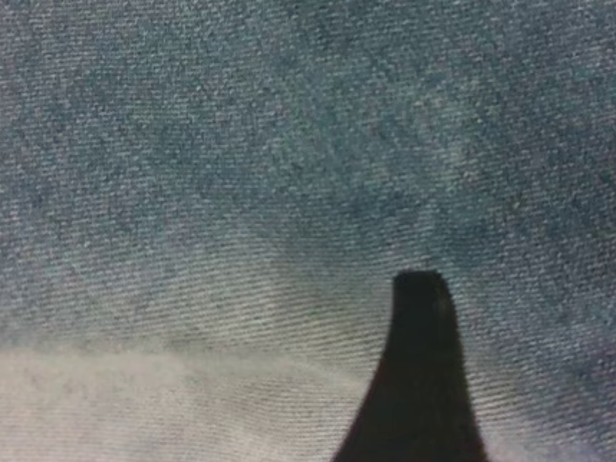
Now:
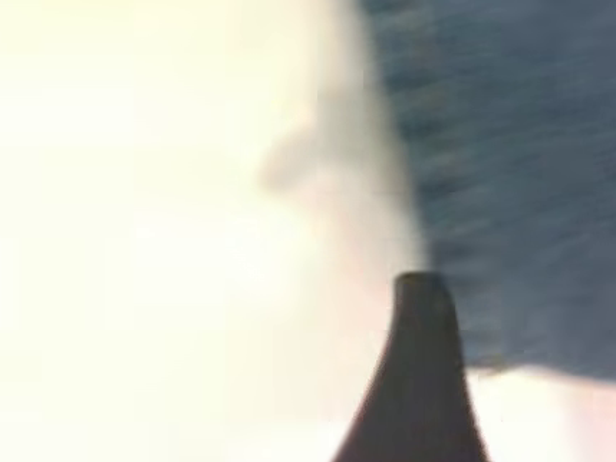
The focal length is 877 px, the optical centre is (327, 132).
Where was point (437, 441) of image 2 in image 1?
on the gripper
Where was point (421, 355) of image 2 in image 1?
on the gripper
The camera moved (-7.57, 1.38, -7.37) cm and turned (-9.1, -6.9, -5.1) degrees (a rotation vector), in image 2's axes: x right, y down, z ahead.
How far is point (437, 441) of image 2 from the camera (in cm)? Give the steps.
Same point in image 1: it moves with the camera, so can't triangulate
Estimated depth ≈ 8.6 cm
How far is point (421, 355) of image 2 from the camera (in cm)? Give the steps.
Same point in image 1: it moves with the camera, so can't triangulate
Estimated depth ≈ 10.2 cm
